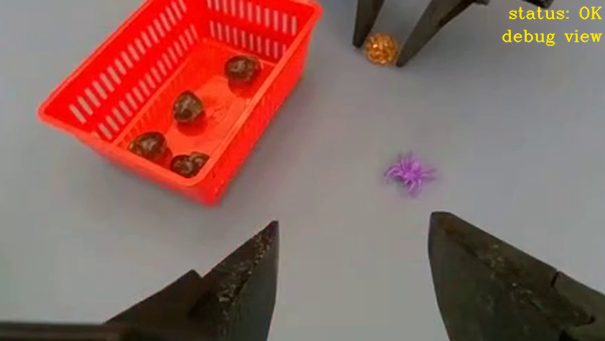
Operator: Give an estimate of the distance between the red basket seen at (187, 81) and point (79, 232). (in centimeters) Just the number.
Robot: 13
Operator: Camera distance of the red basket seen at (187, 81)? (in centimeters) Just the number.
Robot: 34
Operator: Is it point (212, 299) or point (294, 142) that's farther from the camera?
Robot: point (294, 142)
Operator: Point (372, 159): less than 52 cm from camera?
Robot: yes
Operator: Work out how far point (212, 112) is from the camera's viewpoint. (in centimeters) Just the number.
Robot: 32
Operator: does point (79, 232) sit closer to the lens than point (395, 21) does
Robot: yes
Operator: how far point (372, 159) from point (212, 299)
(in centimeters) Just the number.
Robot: 25
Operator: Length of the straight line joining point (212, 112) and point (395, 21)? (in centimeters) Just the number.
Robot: 17
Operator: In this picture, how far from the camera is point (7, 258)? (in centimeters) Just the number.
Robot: 27
